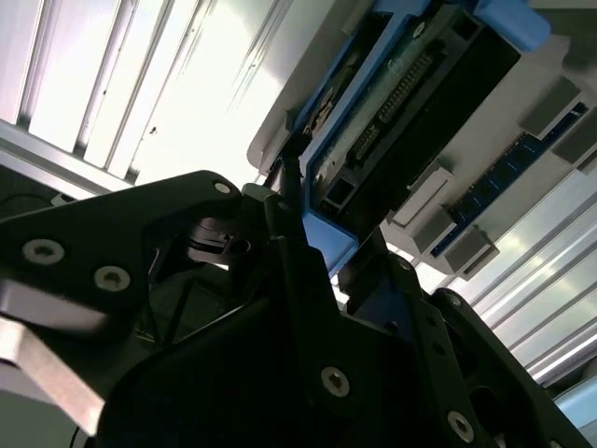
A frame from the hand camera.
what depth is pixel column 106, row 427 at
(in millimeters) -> Pixel column 106, row 427 sits about 51 mm away.
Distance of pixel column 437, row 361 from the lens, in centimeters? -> It's 8.0 cm away.
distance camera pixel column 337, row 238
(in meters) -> Depth: 0.117 m.
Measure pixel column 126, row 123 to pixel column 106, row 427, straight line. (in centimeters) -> Estimated: 25.1 cm.
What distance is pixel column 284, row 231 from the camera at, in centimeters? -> Looks like 10.3 cm.
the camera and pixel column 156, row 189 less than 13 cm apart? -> Yes.
